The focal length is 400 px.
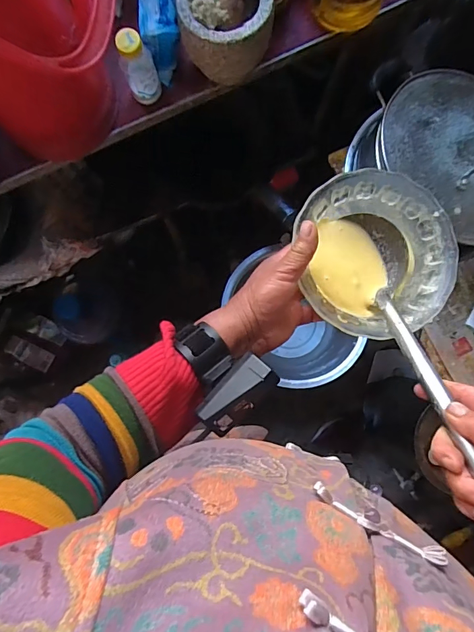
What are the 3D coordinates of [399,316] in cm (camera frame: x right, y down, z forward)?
(15.7, 0.0, 38.5)

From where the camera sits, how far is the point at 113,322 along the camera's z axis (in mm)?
985

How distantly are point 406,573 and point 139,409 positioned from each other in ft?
0.667

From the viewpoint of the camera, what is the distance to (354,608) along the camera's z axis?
0.566ft

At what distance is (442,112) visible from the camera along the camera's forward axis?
56.1cm

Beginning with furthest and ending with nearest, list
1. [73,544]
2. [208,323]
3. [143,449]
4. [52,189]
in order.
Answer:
[52,189] > [208,323] > [143,449] > [73,544]

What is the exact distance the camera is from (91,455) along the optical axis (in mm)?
294

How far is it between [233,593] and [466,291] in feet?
2.187

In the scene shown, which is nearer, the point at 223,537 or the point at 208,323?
the point at 223,537

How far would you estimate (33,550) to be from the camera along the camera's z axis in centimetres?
14.1

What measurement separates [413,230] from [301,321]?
0.151m

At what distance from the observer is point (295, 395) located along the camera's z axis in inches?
47.23

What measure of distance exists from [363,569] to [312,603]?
6.0 cm

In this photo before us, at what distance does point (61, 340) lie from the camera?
47.03 inches

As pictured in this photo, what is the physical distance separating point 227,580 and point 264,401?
102.4 centimetres

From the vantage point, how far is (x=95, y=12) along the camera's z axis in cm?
38.2

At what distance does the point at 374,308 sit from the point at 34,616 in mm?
367

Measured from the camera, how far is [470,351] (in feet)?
2.204

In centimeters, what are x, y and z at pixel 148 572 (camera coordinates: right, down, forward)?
(-3.5, 10.0, 15.6)

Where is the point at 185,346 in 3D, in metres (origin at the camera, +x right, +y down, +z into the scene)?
(-0.044, 0.026, 0.338)

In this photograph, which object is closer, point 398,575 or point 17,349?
point 398,575

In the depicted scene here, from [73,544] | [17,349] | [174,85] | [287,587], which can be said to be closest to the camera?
[73,544]

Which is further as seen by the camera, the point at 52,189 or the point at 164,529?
the point at 52,189
